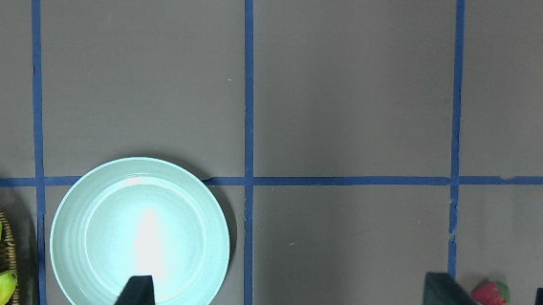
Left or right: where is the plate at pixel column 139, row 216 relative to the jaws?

Left.

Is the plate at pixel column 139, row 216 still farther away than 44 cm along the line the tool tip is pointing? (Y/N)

N.

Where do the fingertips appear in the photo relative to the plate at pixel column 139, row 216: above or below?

Below.

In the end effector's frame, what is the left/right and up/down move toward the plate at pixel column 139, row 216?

Left: 15.3 cm, down: 7.9 cm.

